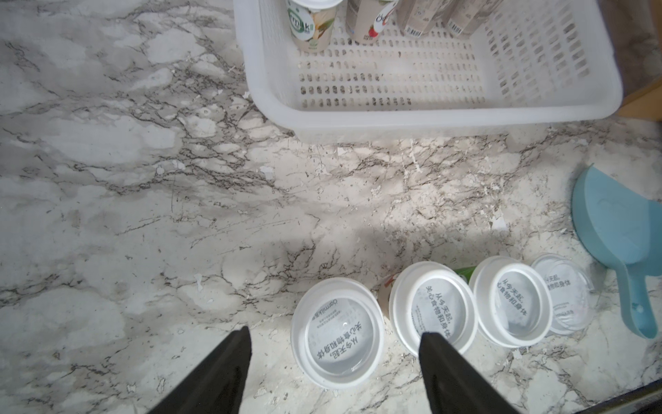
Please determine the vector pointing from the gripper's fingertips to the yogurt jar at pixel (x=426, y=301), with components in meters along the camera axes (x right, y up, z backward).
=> (0.072, -0.015, -0.087)
